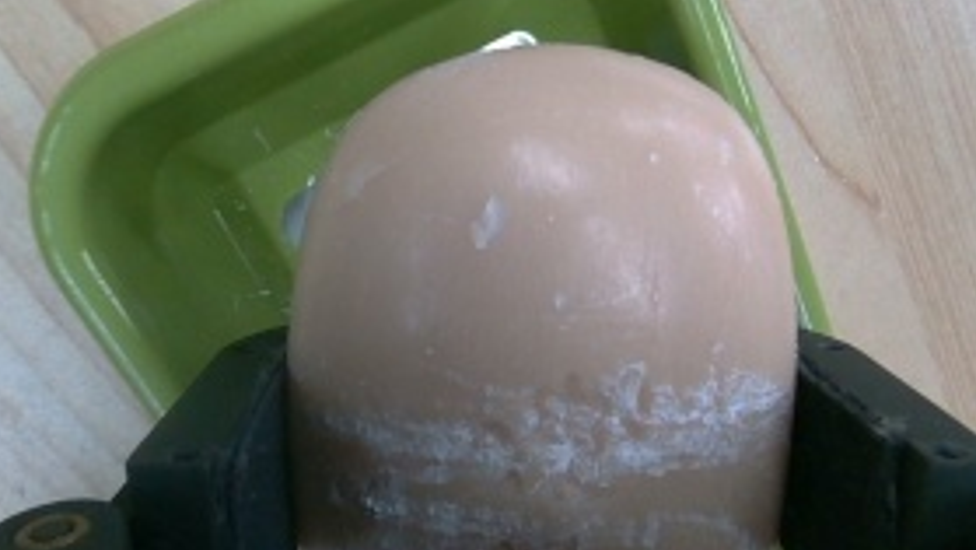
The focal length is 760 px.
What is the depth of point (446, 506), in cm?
7.3
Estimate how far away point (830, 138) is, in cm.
14.4
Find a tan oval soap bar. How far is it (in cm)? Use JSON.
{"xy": [543, 331], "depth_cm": 6.8}
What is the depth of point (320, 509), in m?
0.079
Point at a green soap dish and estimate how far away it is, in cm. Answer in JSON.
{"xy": [197, 120], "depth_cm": 11.4}
